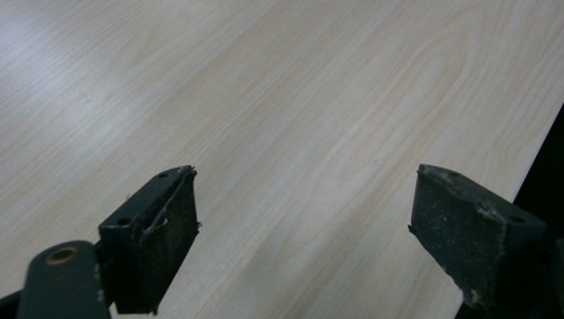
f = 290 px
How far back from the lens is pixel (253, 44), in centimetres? Depth: 20.7 centimetres.
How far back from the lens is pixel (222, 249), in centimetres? Depth: 13.9 centimetres.
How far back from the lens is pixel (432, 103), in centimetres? Depth: 16.2 centimetres.
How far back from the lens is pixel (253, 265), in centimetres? Depth: 13.3 centimetres.
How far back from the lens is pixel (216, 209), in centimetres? Depth: 14.9 centimetres.
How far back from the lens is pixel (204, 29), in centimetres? Depth: 22.4 centimetres.
